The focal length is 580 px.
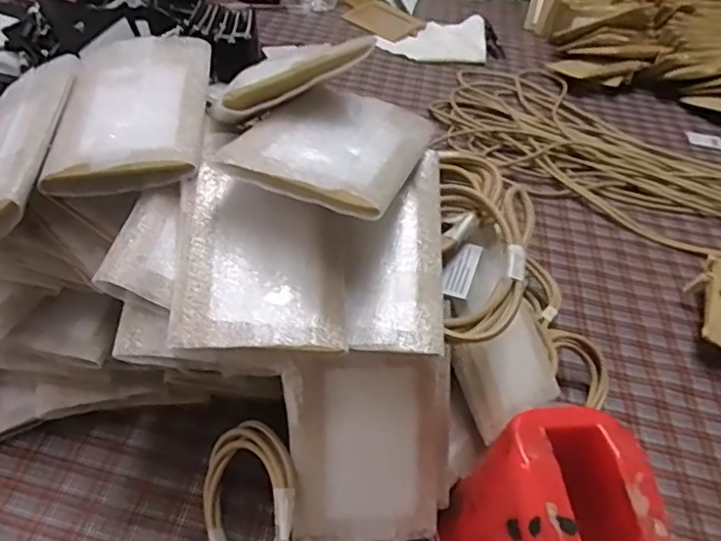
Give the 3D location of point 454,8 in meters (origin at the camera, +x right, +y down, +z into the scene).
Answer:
(0.147, -0.427, 1.020)

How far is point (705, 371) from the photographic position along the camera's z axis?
0.486 metres

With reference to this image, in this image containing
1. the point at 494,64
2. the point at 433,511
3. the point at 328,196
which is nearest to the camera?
the point at 328,196

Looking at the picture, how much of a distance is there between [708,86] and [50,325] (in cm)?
86.0

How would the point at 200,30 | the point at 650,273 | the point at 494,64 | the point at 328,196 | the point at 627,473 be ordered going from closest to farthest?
the point at 328,196, the point at 627,473, the point at 650,273, the point at 200,30, the point at 494,64

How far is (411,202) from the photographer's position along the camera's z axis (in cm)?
30.4

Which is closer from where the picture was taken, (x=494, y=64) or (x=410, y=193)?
(x=410, y=193)

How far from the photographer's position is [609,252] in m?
0.591

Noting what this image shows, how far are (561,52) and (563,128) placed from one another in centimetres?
22.0

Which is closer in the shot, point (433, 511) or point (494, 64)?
point (433, 511)

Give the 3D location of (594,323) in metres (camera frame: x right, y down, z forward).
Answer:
(0.188, 0.045, 0.508)

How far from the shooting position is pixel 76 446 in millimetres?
331

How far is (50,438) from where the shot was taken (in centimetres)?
33.1

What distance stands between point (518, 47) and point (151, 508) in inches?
33.96

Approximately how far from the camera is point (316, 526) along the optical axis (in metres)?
0.295

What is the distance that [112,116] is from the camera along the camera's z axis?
0.282 metres

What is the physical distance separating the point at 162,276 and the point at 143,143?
6.7cm

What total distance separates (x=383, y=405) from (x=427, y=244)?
83 mm

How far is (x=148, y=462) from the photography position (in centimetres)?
33.4

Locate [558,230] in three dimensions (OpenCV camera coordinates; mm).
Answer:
(188, -37, 605)

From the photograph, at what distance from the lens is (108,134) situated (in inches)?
10.81

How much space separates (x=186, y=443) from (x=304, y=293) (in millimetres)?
164

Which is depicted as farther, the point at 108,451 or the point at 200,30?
the point at 200,30
